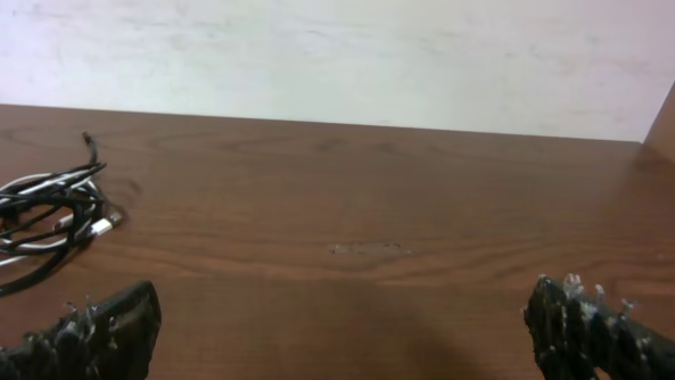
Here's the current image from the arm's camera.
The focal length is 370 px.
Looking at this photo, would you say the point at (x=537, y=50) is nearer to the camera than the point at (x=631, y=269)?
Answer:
no
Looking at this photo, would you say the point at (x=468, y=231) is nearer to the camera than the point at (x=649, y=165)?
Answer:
yes
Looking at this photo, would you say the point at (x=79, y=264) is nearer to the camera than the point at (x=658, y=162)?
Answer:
yes
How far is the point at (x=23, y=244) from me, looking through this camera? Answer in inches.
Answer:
roughly 13.0 inches
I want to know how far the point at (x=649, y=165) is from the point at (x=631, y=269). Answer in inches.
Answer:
roughly 12.0 inches
